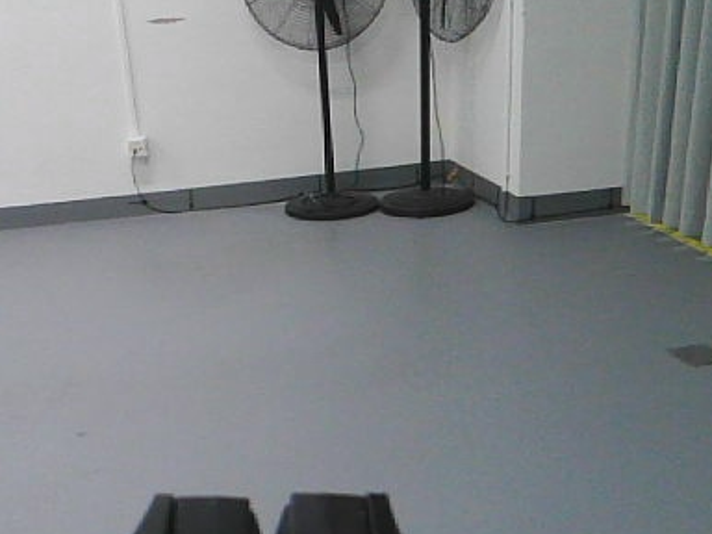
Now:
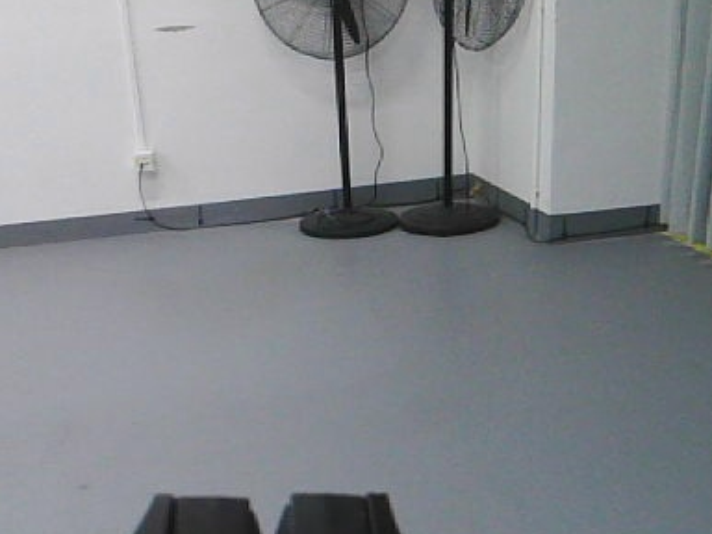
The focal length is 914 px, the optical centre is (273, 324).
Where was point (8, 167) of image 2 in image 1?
[7, 152]
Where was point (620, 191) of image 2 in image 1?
[585, 175]
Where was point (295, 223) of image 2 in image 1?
[281, 206]
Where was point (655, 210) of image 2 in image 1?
[618, 192]
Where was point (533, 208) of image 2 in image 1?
[504, 191]
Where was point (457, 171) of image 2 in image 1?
[434, 157]
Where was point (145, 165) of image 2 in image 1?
[138, 151]
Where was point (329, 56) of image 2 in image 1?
[312, 47]
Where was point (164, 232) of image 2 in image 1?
[157, 215]
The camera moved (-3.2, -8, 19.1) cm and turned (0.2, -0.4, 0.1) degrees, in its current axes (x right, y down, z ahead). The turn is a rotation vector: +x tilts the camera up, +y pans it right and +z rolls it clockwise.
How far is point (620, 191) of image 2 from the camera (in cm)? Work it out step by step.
Same point in image 1: (585, 175)
Lens distortion: small
With the camera's turn undone = (585, 175) rotated by (-0.2, 0.4, -0.1) degrees = (592, 177)
Disparity in x = 592 - 620 = -28 px
Pixels from centre = 592 - 273 = 319 px
Depth = (focal length * move right - pixels from centre * move ahead) / disparity = (914 * (-3.2) - 319 * 19.1) / (-28) = (-2924.8 - 6092.9) / (-28) = -9017.7 / (-28) = 322.1 cm
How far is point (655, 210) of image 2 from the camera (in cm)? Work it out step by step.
Same point in image 1: (618, 192)
Lens distortion: small
With the camera's turn undone = (618, 192) rotated by (-0.2, 0.4, -0.1) degrees = (625, 194)
Disparity in x = 625 - 655 = -30 px
Pixels from centre = 625 - 273 = 352 px
Depth = (focal length * move right - pixels from centre * move ahead) / disparity = (914 * (-3.2) - 352 * 19.1) / (-30) = (-2924.8 - 6723.2) / (-30) = -9648 / (-30) = 321.6 cm
